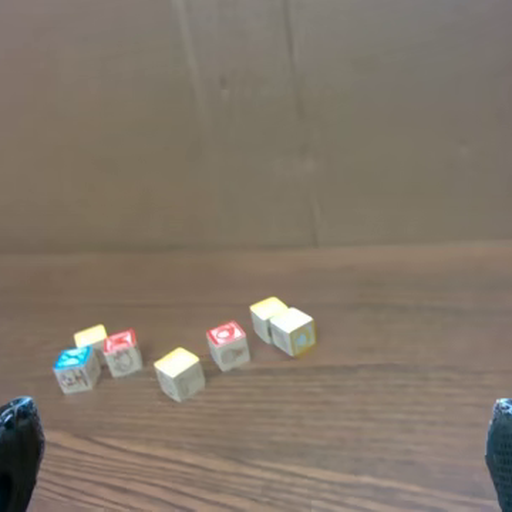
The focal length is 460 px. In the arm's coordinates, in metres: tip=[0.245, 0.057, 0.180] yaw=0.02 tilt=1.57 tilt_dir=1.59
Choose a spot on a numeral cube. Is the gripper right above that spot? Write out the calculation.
Numeral cube: pixel (121, 350)
Spot straight below the gripper: below the image
Gap right in the image ≈ -0.165 m
Gap up in the image ≈ 0.288 m
Image right, in the arm's axes = (cos(yaw), sin(yaw)) = (cos(0.02), sin(0.02)) = (1.000, 0.020)
Image up, in the arm's axes = (-sin(yaw), cos(yaw)) = (-0.020, 1.000)
Move = gap right · image right + gap up · image up = -0.165 · (1.000, 0.020) + 0.288 · (-0.020, 1.000) = (-0.171, 0.285) m
Target = tip + move = (0.245, 0.057) + (-0.171, 0.285) = (0.074, 0.342) m
Distance to move = √((-0.171)² + 0.285²) = 0.332 m
Lined up (within 0.02 m)? 0.332 ≥ 0.02, so no
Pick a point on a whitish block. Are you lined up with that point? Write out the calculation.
Whitish block: pixel (77, 367)
Spot straight below the gripper: below the image
Gap right in the image ≈ -0.204 m
Gap up in the image ≈ 0.272 m
Image right, in the arm's axes = (cos(yaw), sin(yaw)) = (cos(0.02), sin(0.02)) = (1.000, 0.020)
Image up, in the arm's axes = (-sin(yaw), cos(yaw)) = (-0.020, 1.000)
Move = gap right · image right + gap up · image up = -0.204 · (1.000, 0.020) + 0.272 · (-0.020, 1.000) = (-0.209, 0.268) m
Target = tip + move = (0.245, 0.057) + (-0.209, 0.268) = (0.036, 0.325) m
Distance to move = √((-0.209)² + 0.268²) = 0.340 m
Lined up (within 0.02 m)? 0.340 ≥ 0.02, so no
